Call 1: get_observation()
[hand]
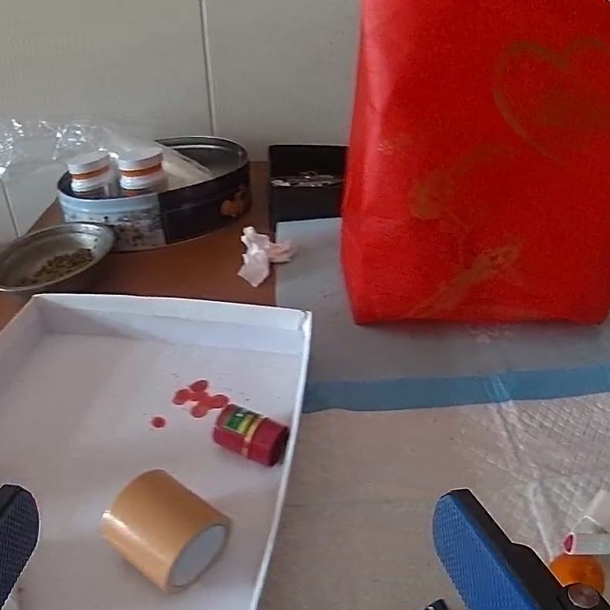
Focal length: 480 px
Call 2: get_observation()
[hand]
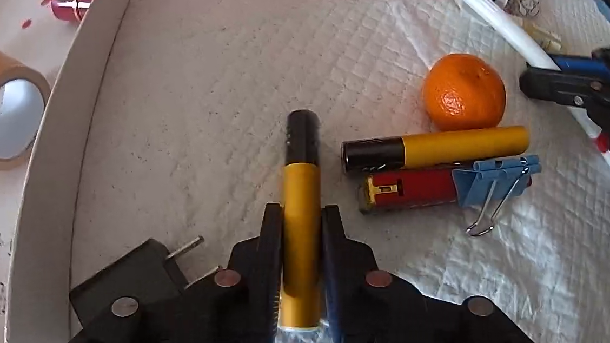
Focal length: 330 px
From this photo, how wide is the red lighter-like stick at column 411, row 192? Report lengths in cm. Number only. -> 1.5
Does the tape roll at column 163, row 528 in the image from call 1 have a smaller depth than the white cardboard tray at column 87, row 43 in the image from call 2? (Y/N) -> N.
